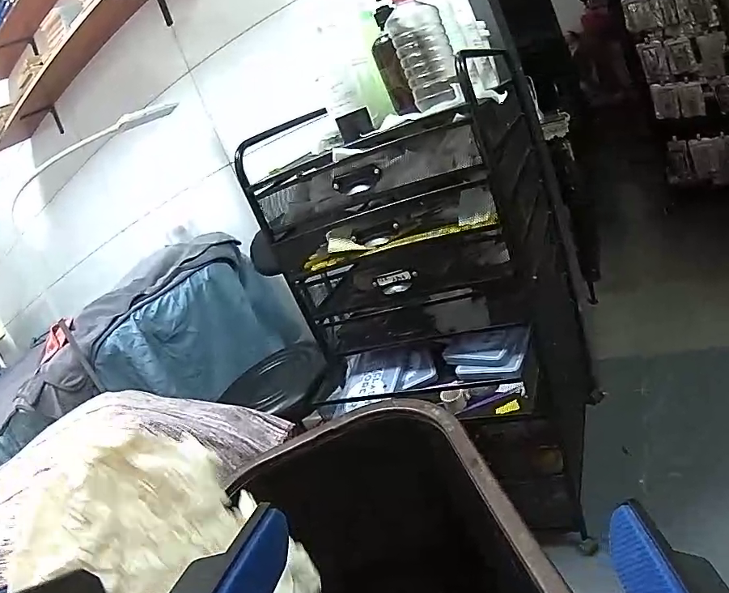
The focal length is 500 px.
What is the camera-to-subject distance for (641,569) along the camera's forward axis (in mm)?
79

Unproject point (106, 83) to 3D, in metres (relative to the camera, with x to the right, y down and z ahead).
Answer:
(-0.842, -0.701, 1.339)

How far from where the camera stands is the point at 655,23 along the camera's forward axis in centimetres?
189.3

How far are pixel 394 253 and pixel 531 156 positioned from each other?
0.300 metres

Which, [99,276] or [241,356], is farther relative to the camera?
[99,276]

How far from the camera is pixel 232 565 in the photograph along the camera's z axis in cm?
8.9

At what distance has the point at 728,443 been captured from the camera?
2.814 ft

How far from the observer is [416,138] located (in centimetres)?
57.2

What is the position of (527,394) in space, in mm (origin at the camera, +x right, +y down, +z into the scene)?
(219, 130, 635)

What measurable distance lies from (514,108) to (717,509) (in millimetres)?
842

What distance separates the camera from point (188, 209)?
143.9 centimetres

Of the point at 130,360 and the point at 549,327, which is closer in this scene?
the point at 549,327

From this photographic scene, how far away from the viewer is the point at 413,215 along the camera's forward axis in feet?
2.072

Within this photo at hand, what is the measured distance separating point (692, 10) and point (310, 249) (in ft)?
7.767

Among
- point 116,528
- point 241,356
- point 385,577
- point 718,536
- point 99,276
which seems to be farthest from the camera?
point 99,276

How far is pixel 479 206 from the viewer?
0.598 m

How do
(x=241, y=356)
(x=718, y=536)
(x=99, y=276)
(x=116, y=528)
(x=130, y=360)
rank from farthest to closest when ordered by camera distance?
(x=99, y=276)
(x=241, y=356)
(x=130, y=360)
(x=718, y=536)
(x=116, y=528)

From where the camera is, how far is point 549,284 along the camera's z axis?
0.748 m

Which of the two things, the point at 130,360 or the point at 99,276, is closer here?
the point at 130,360

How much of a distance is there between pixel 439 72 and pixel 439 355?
41.8cm

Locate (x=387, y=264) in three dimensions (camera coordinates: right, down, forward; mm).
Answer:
(30, -43, 677)

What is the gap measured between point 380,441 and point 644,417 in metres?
0.986

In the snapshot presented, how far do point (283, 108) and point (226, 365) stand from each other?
62.4 centimetres
